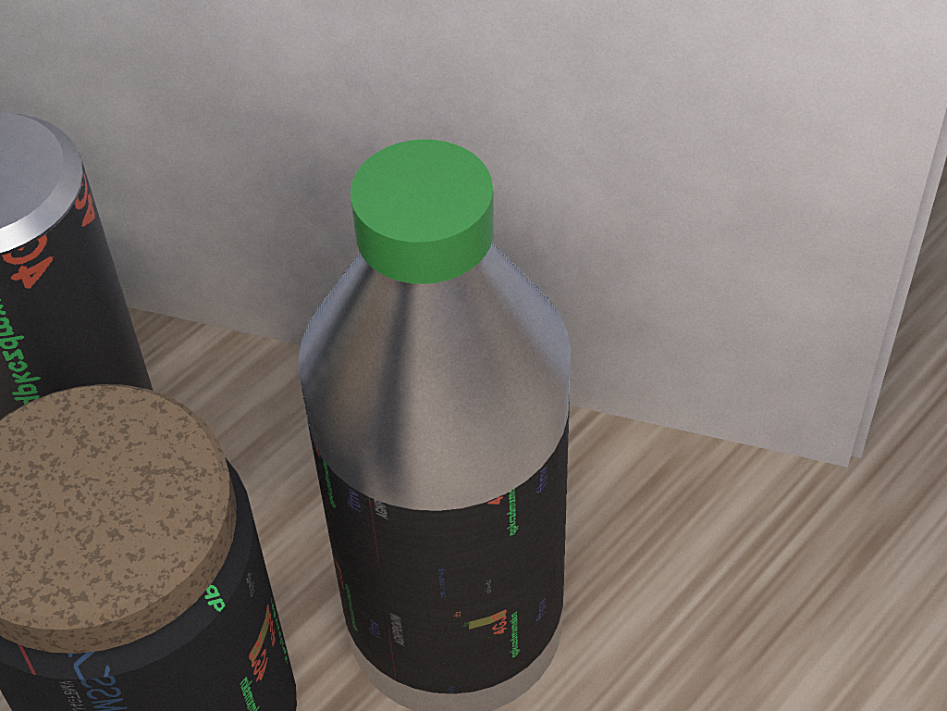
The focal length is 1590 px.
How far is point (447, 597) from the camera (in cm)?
40.4
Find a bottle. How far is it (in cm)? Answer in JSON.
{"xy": [440, 439], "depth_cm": 35.6}
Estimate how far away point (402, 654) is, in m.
0.43
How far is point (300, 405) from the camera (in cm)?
52.9
